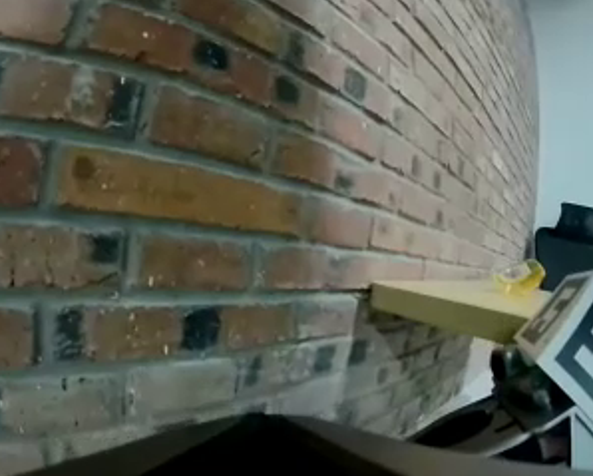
From where the picture was taken, the spot at (450,409) is about 0.795 metres away.
A straight line from the spot at (450,409) to the spot at (38,357) would be 1.020 metres long.
From the viewpoint of this photo, the spot at (472,381) is 0.981 metres away.
Between the spot at (201,12) and the spot at (38,357), the one closer to the camera is the spot at (38,357).
The range from the camera to the spot at (520,196) is 1.120 metres.
